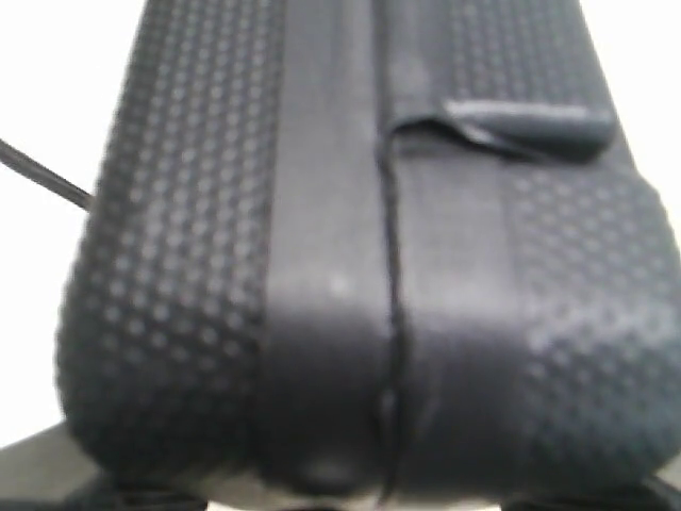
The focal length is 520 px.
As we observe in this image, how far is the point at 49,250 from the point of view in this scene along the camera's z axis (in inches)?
9.26

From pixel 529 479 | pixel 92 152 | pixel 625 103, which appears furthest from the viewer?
pixel 625 103

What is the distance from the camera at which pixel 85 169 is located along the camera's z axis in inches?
10.20

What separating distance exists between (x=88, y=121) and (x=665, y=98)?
0.434 m

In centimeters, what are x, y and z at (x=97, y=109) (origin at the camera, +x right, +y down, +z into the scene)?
(-12.8, -6.6, 28.0)

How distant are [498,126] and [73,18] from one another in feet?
1.078

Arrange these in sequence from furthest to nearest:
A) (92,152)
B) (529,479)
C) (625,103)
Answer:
(625,103)
(92,152)
(529,479)

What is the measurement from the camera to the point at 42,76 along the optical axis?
0.935 feet

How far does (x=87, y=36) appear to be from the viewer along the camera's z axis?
1.005ft

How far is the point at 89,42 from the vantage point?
0.304 m

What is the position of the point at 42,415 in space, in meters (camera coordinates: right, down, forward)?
(-0.114, 0.069, 0.203)

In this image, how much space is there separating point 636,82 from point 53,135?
43.0cm

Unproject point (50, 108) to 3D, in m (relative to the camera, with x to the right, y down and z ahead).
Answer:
(-0.149, -0.065, 0.274)

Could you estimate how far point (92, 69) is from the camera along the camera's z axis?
29.5cm

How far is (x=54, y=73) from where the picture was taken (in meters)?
0.288

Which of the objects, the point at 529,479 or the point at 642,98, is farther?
the point at 642,98

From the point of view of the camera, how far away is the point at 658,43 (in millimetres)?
471

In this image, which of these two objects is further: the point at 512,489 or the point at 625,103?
the point at 625,103

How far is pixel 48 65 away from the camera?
290 mm

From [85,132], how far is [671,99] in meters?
0.443

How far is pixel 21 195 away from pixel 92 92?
0.239 ft

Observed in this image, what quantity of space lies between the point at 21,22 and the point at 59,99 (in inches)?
2.58
